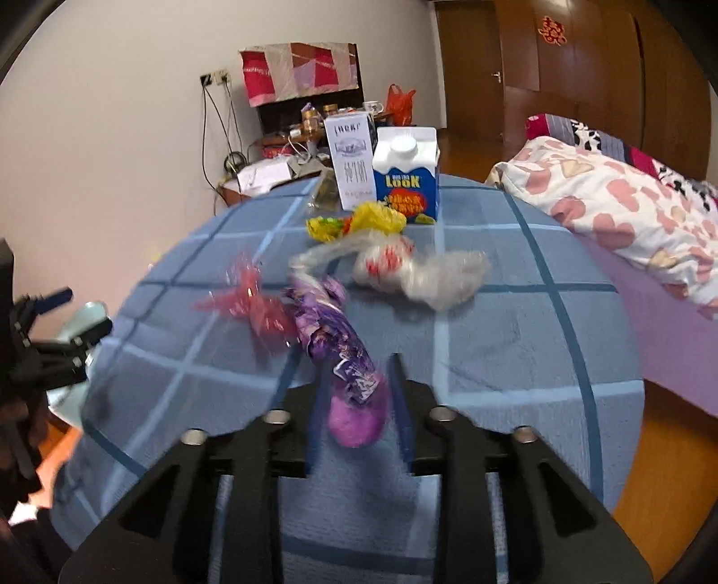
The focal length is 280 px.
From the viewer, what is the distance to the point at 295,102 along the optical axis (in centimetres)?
132.2

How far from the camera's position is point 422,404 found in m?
0.082

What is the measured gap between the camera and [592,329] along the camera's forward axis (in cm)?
16.0

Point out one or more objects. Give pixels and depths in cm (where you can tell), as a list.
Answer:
- blue carton (411,180): 28.8 cm
- tall white carton (352,169): 32.3 cm
- purple wrapper (341,355): 13.7 cm
- crumpled red film (251,301)
- clear bag (404,270)
- yellow wrapper (359,220): 26.5 cm

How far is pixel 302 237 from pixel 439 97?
3.959m

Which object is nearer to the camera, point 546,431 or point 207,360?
point 546,431

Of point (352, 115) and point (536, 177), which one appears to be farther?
point (536, 177)

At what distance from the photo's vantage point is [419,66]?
2405 millimetres

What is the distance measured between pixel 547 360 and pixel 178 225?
1597 millimetres

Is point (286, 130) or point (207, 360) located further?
point (286, 130)

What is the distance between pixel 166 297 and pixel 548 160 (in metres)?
1.059

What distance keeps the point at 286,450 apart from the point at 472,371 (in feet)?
0.466

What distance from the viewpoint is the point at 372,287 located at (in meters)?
0.248

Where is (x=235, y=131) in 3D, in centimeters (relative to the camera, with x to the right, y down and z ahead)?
(-68.1, -92.7, 127.0)

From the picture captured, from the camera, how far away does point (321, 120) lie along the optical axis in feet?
4.147

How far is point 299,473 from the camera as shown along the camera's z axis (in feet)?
0.200

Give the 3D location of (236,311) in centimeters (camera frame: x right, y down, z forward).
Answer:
(-11.3, 1.5, 24.6)

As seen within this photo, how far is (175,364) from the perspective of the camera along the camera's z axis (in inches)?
8.24
